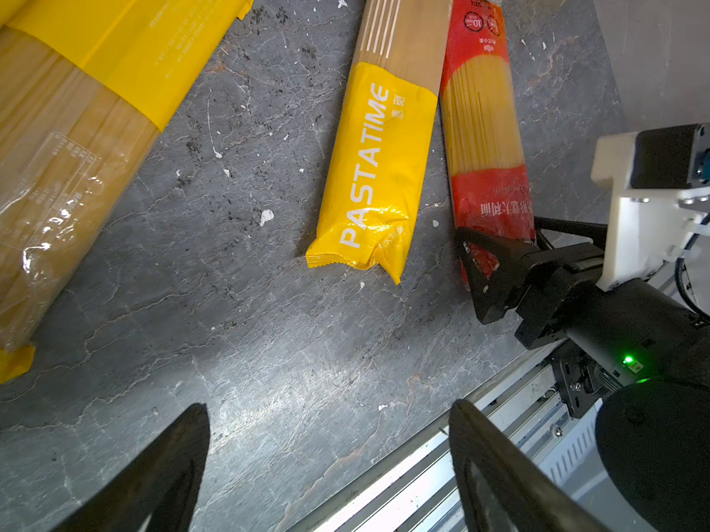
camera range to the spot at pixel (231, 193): 197 millimeters.
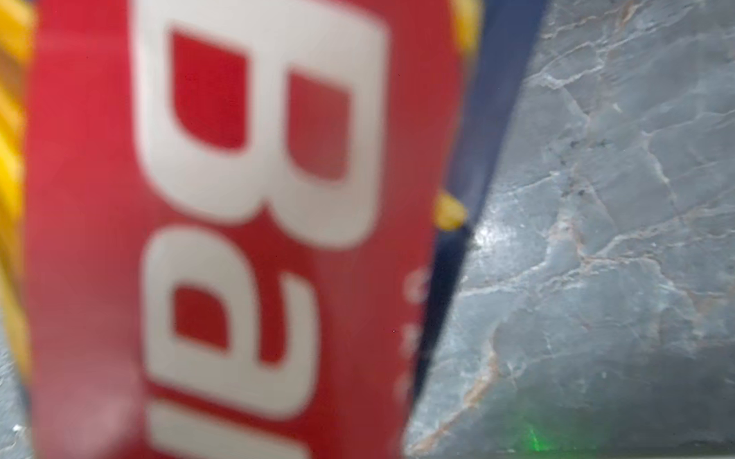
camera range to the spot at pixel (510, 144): 219 millimeters.
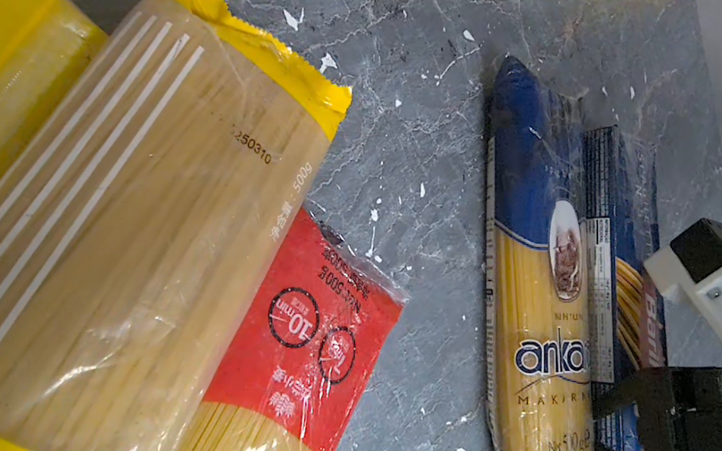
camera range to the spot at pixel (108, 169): 155 millimeters.
